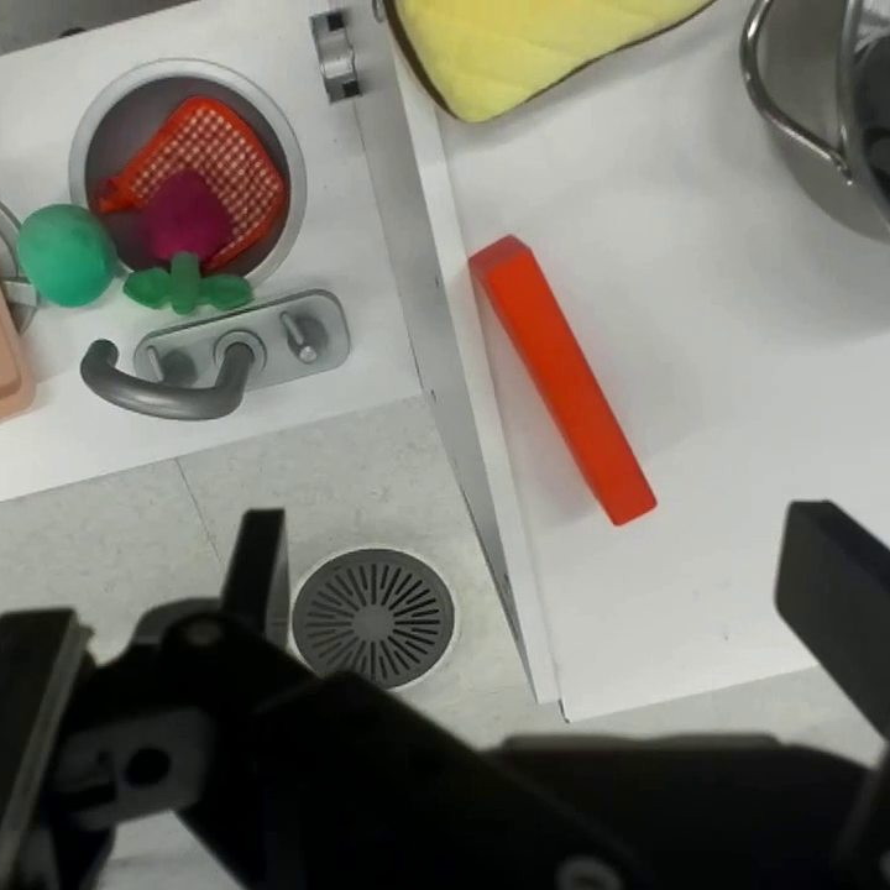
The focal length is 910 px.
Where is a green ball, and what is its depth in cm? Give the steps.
Position in the image: (64, 245)
Edge pixels: (42, 208), (89, 302)
Apparent size = √((89 - 42)² + (302 - 208)²) = 105 px
Physical size ≈ 6.5 cm
Depth = focal length × physical size / apparent size = 910 × 6.5 / 105 = 56.3 cm
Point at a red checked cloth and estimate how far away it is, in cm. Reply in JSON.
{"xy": [208, 144], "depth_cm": 64.8}
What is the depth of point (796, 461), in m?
0.309
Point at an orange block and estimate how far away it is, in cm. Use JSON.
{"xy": [509, 282], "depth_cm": 25.4}
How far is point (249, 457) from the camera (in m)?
1.172
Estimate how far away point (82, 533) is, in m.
1.198
